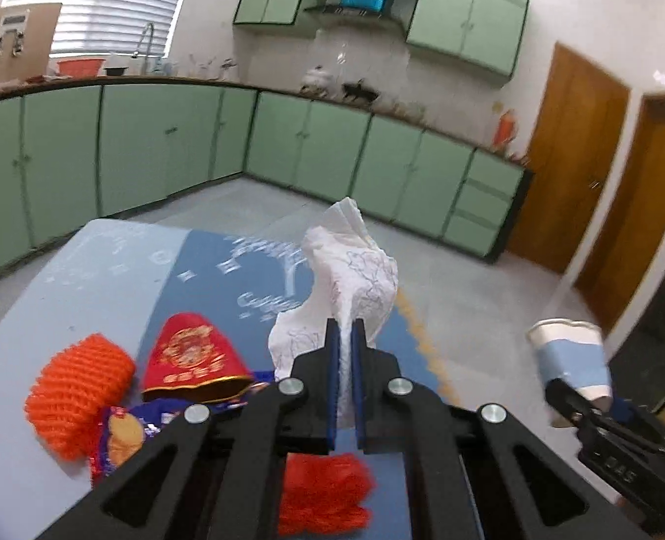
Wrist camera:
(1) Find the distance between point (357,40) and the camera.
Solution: 207.6 cm
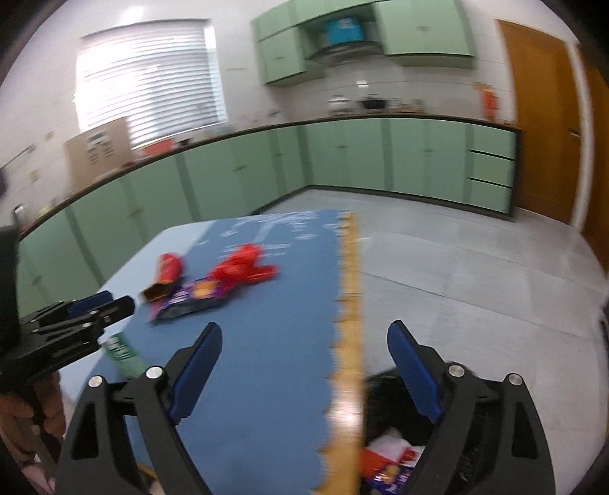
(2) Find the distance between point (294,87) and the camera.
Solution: 249.8 cm
